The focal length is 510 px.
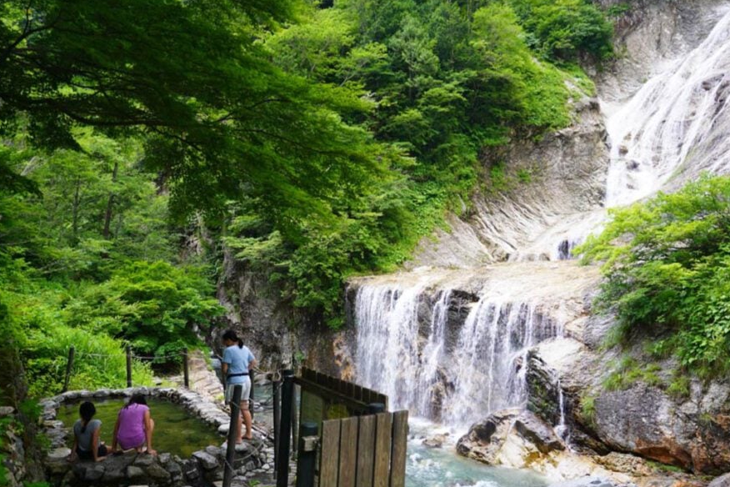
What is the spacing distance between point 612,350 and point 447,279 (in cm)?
521

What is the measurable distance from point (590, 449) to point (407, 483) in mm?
3116

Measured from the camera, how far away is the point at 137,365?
12090 millimetres

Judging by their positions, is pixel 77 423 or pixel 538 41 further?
pixel 538 41

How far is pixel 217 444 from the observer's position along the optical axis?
7.11 m

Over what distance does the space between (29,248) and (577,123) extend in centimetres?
2075

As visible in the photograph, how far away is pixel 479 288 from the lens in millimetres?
12444

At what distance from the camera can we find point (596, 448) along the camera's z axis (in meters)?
8.53

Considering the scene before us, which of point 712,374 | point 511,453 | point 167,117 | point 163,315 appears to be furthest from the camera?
point 163,315

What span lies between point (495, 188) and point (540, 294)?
413 inches

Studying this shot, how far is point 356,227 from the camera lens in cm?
1600

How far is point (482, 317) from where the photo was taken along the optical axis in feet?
38.5

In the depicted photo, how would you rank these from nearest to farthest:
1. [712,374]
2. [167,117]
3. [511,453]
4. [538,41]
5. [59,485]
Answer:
[167,117] < [59,485] < [712,374] < [511,453] < [538,41]

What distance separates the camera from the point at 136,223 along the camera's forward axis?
19299 millimetres

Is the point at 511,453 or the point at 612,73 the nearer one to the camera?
the point at 511,453

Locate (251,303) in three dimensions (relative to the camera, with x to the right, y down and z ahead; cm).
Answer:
(-390, 207, 1743)

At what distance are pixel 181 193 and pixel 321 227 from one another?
4.90ft

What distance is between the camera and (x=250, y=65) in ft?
12.1

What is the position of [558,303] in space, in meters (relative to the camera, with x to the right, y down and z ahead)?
(4.06, 1.26, 10.71)

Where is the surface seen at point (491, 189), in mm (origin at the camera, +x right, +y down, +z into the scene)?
(5193, -2214, 21000)

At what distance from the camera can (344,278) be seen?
15.8m

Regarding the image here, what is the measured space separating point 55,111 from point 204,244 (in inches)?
666

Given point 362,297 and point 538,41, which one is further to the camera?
point 538,41
